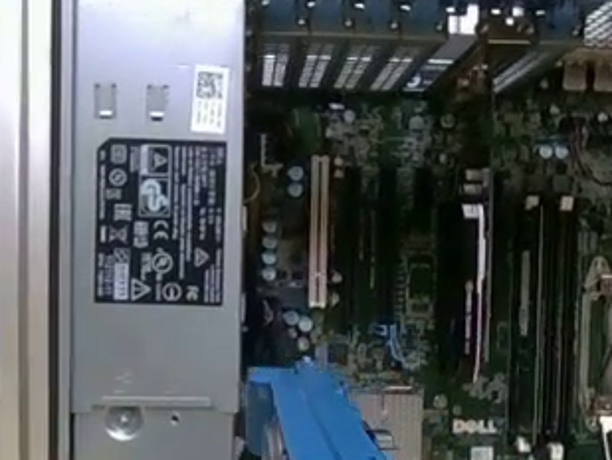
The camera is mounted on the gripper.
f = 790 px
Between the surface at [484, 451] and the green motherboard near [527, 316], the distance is 8 cm.
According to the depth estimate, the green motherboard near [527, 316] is 47 cm from the camera.
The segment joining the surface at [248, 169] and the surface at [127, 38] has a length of 14 cm.
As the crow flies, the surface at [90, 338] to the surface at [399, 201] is 22 cm.
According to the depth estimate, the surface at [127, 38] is 31 cm from the camera.
